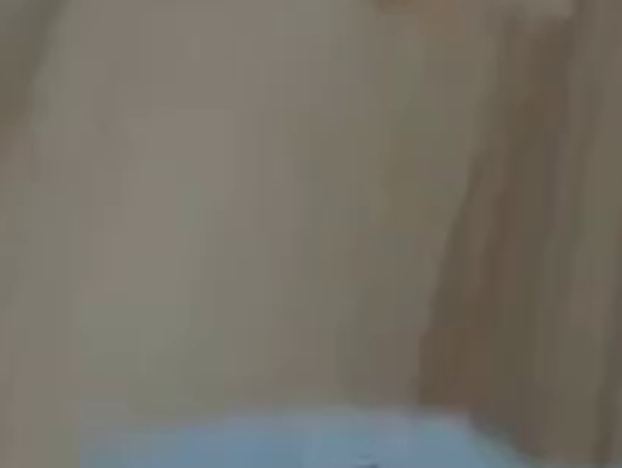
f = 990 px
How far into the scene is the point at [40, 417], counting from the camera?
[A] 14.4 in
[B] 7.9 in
[B]
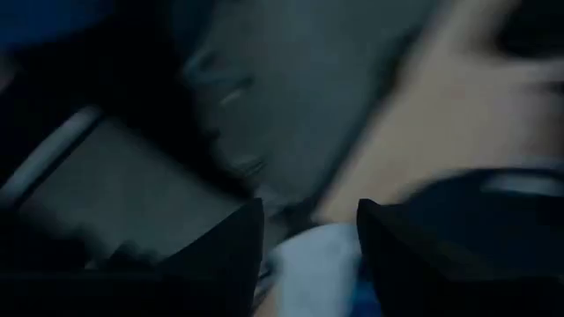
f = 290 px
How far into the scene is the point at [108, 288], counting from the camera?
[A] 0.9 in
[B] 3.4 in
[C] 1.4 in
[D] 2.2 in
[C]
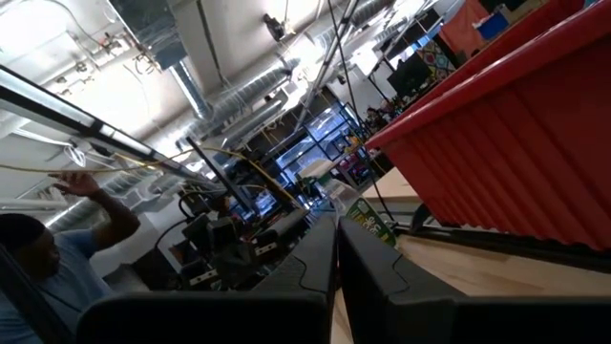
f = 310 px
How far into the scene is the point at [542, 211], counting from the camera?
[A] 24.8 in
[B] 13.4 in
[B]
